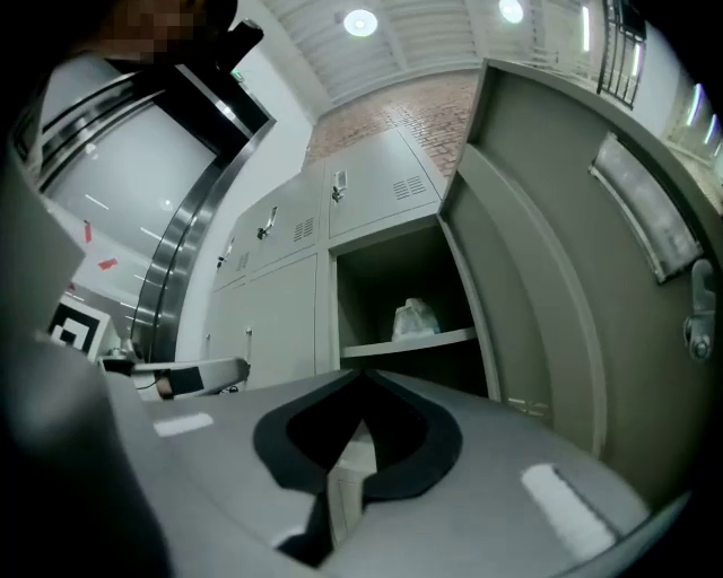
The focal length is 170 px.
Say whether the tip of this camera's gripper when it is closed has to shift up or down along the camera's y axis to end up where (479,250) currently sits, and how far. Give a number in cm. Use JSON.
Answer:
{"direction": "up", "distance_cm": 10.4}

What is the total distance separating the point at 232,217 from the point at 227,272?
41.5 centimetres

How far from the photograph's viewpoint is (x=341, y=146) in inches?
55.32

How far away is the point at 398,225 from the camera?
1.048 ft

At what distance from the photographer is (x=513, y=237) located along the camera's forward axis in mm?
133

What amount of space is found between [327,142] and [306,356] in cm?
223.7

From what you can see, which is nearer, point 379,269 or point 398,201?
point 398,201

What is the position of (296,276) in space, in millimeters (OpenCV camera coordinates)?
(-154, -25, 381)

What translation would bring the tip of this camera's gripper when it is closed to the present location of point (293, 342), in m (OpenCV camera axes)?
(-0.132, 0.059, 0.213)

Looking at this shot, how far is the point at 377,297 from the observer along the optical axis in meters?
0.541

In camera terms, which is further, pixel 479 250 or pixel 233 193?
pixel 233 193

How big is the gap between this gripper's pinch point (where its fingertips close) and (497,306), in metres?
0.195

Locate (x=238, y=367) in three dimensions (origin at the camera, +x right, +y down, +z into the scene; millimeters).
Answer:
(-118, 77, 133)

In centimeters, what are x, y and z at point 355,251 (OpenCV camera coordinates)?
(-1.6, -7.8, 36.8)

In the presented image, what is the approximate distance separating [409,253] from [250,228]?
25.02 inches

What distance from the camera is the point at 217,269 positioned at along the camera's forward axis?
2.073ft

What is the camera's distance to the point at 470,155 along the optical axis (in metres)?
0.162

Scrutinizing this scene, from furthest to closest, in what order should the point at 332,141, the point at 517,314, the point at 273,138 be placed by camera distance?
the point at 332,141 > the point at 273,138 > the point at 517,314

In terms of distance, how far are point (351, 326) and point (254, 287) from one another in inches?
12.10

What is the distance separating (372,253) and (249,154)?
1.291 metres

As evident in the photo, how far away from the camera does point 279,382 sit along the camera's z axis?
29.9cm

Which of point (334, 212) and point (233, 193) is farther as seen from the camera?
point (233, 193)

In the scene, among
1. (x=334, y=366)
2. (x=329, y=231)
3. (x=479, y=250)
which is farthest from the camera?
(x=329, y=231)

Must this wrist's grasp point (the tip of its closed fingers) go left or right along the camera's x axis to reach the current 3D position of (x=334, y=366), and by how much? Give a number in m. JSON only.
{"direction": "left", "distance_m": 0.041}

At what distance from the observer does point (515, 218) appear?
0.126 meters

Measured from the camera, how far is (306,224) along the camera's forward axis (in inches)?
17.34

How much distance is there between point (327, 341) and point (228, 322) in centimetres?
38.8
